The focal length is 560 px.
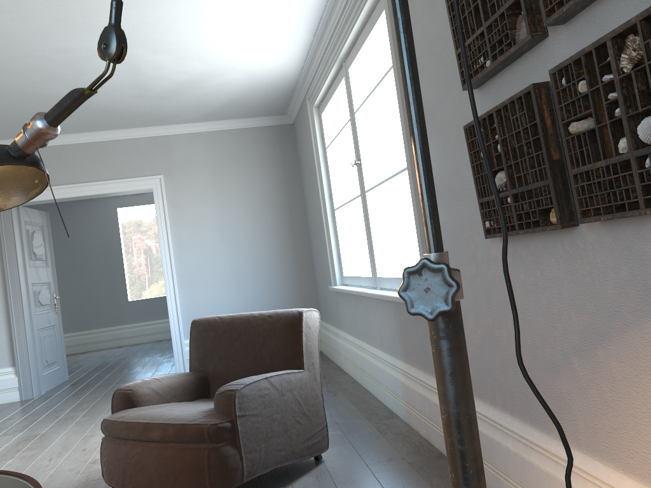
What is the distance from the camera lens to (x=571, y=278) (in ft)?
5.36

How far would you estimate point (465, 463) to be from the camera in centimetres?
50

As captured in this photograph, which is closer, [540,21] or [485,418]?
[540,21]

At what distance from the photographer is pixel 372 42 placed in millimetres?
3782

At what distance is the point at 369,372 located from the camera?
164 inches

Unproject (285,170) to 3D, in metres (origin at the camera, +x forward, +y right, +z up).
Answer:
(6.53, -0.46, 0.81)

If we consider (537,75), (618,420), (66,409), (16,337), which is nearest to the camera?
(618,420)

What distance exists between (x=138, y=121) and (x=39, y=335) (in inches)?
104

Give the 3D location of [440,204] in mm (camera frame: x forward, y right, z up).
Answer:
(2525, 517, 159)

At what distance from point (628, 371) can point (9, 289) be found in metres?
6.05

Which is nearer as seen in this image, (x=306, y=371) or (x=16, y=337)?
(x=306, y=371)

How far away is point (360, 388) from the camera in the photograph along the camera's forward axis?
4.38 metres

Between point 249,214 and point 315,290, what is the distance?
115 cm

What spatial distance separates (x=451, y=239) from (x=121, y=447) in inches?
67.2

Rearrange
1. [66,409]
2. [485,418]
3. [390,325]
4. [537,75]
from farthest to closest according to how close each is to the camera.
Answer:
[66,409], [390,325], [485,418], [537,75]

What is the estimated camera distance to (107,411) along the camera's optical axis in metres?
4.79

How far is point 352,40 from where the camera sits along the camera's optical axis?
12.1 ft

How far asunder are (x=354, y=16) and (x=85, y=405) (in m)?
4.11

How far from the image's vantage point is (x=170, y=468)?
90.6 inches

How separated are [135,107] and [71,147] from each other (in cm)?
118

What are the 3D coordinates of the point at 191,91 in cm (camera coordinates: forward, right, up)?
(523, -124, 138)

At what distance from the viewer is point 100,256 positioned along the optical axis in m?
9.95

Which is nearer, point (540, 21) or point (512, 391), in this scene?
point (540, 21)
